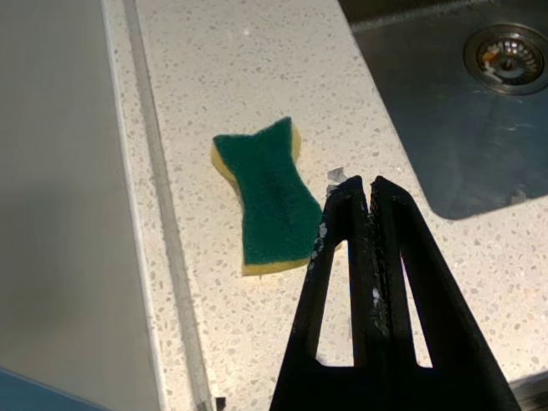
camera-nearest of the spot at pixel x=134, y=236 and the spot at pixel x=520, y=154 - the spot at pixel x=134, y=236
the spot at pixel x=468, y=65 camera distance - 69.1 cm
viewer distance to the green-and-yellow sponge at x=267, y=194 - 37.5 cm
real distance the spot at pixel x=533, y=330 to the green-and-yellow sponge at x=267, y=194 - 18.9 cm
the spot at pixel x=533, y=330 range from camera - 30.7 cm
